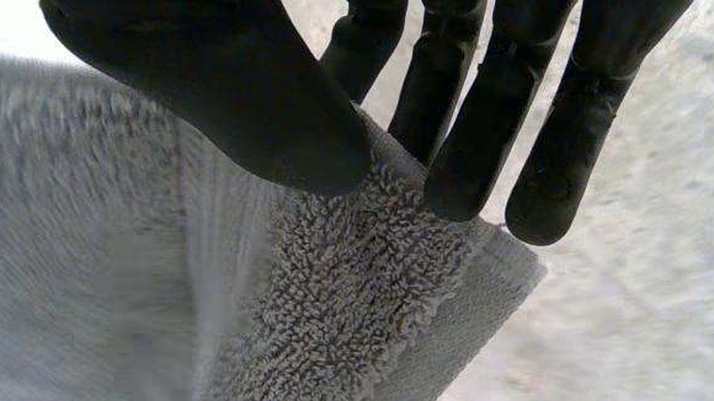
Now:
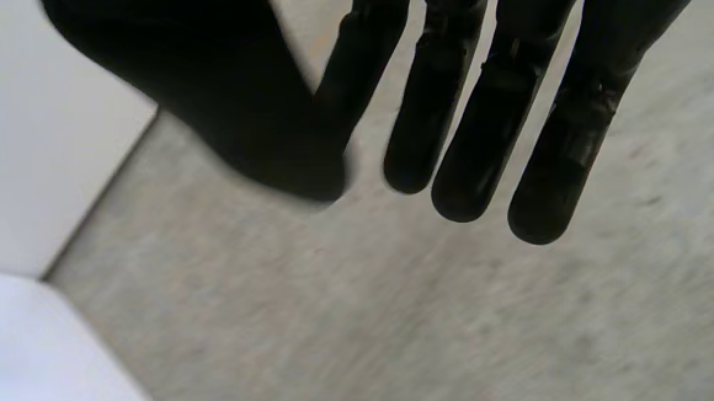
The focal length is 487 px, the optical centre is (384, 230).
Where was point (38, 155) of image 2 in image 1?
out of view
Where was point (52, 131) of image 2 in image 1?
out of view
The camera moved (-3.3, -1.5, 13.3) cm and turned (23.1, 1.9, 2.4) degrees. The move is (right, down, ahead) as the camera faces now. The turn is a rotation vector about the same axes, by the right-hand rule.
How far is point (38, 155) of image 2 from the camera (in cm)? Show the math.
Match in image 1: out of view, so can't triangulate
Depth ~ 73.0 cm
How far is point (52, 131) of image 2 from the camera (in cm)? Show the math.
Match in image 1: out of view, so can't triangulate
Depth ~ 72.7 cm
